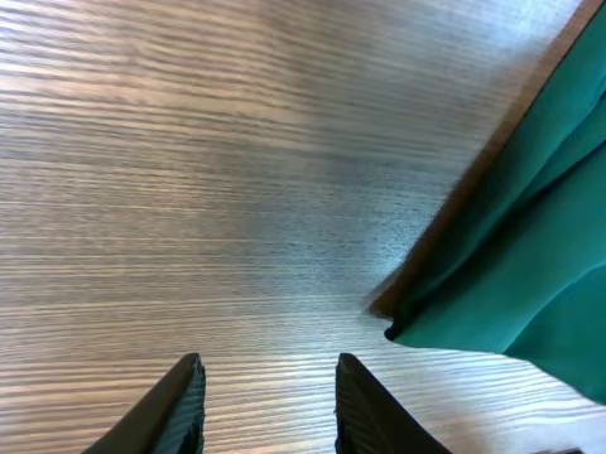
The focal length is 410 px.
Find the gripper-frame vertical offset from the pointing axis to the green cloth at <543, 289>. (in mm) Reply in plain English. You'd move 58 millimeters down.
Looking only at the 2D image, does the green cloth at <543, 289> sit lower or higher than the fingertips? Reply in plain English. In the 2D image, the green cloth at <543, 289> appears higher than the fingertips.
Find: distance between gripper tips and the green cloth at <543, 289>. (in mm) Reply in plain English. 200 millimeters, roughly.
